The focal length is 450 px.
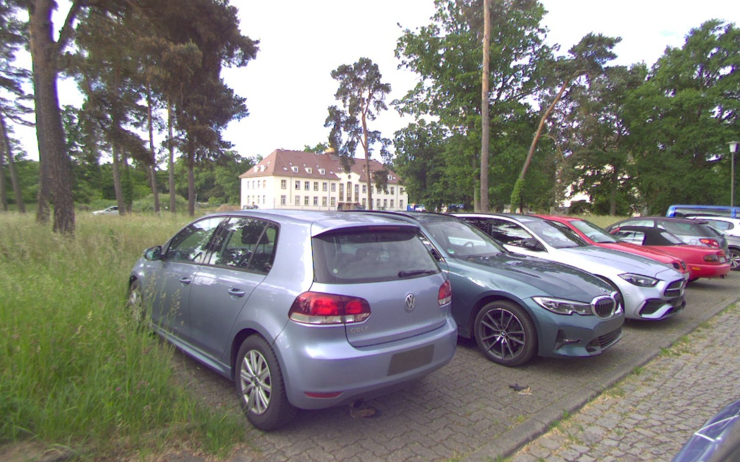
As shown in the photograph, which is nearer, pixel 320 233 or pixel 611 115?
pixel 320 233

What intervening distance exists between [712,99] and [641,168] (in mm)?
17202

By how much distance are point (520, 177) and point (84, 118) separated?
4662cm

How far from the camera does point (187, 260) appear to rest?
4.29 meters

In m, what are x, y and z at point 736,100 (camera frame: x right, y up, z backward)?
(44.66, 15.41, -57.06)

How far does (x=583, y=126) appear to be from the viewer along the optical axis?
1828 inches

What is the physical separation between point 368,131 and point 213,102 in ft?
182

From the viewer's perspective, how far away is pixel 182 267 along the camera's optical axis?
423 centimetres

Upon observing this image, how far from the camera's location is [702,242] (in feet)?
34.0

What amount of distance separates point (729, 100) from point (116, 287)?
71.6m

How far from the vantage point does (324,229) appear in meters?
3.09

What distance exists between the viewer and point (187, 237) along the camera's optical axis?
13.7 ft

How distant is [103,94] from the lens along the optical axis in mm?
10264

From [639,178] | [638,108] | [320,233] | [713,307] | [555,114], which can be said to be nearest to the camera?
[320,233]

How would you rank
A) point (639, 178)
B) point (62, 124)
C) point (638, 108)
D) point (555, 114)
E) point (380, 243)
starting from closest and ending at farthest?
point (380, 243) < point (62, 124) < point (555, 114) < point (638, 108) < point (639, 178)

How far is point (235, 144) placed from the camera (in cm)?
5009

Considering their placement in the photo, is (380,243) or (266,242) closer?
(266,242)

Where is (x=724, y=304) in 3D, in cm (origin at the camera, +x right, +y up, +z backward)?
(601, -119, -809)

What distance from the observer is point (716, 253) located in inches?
384

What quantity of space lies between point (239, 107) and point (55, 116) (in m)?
5.06

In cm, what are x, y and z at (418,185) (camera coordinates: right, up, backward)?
(817, 753, -7835)

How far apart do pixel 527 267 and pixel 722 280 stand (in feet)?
29.2

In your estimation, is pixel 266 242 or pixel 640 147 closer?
pixel 266 242
